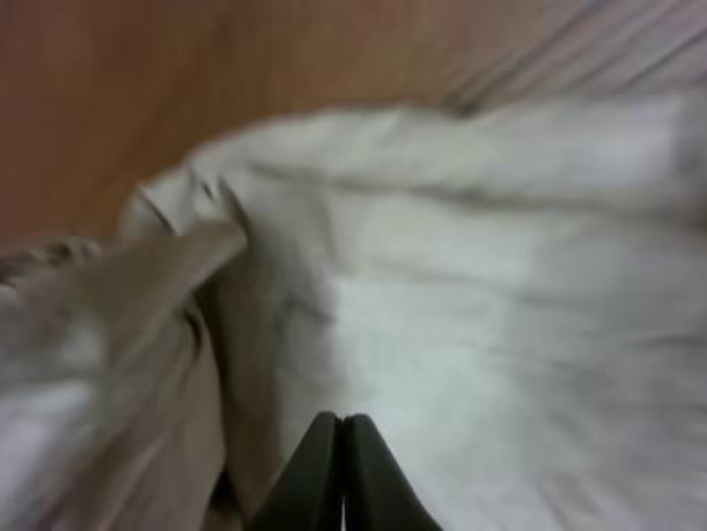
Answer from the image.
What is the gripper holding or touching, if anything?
The dark gripper tips are closed together with nothing visibly held between them, and it isn't clear whether they touch the pale fabric below.
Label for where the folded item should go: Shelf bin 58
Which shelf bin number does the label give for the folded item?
The label gives shelf bin 58.
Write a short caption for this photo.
Pale crumpled fabric on a brown wooden surface
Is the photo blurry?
Yes, the photo is quite blurry.
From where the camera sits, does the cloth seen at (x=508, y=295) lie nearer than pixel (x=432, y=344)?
yes
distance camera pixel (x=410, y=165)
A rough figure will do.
0.20 meters
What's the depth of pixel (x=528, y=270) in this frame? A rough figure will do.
0.18 meters
